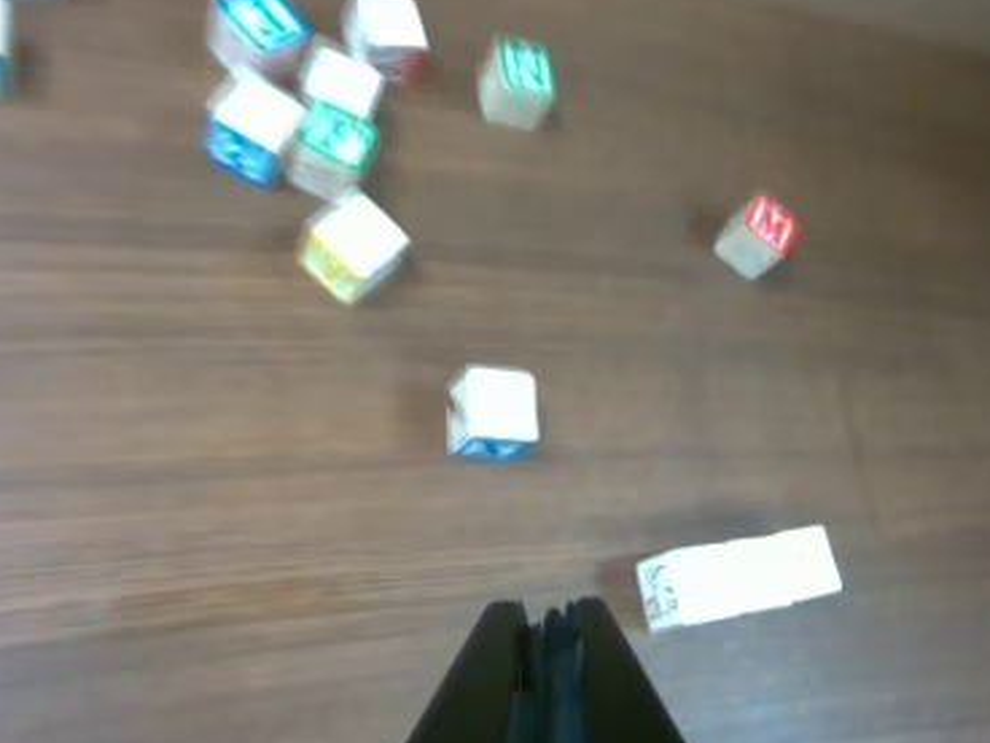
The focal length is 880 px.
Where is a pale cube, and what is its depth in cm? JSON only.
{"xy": [493, 391], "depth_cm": 37.0}
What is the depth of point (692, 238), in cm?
50.1
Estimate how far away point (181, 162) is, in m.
0.386
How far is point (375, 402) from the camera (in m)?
0.377
